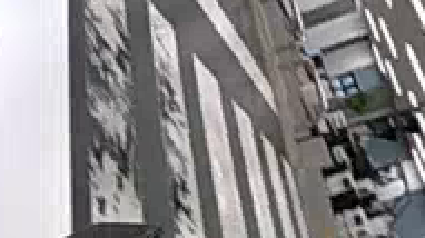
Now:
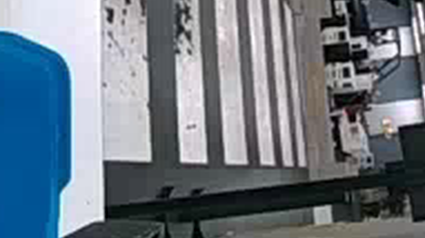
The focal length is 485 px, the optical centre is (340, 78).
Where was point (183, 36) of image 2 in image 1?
[182, 213]
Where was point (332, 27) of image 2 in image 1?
[335, 175]
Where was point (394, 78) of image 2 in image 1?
[408, 216]
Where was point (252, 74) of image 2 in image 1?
out of view
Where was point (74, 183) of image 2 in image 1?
out of view
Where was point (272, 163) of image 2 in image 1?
out of view
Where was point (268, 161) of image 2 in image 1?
out of view
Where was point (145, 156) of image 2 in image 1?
out of view
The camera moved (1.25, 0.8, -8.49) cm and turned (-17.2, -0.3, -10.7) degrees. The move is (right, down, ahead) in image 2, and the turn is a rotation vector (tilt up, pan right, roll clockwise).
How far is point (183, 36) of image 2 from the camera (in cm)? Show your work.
Same point in image 1: (182, 213)
Lens distortion: small
Without the rotation = (182, 213) rotated by (17.2, 0.3, 10.7) degrees = (181, 35)
Parallax in x = 181 - 183 = -2 px, too small to triangulate
Depth by eye ≈ 286.9 cm
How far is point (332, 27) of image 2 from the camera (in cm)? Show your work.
Same point in image 1: (335, 175)
Lens distortion: small
Without the rotation = (335, 175) rotated by (17.2, 0.3, 10.7) degrees = (333, 26)
Parallax in x = 333 - 332 = 1 px, too small to triangulate
Depth by eye ≈ 719.6 cm
